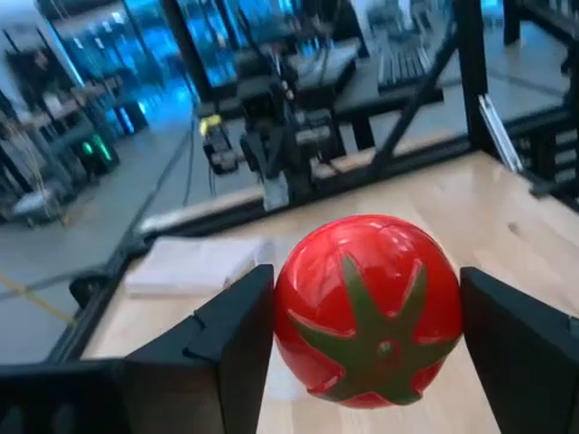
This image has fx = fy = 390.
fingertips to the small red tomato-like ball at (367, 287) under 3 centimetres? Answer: yep
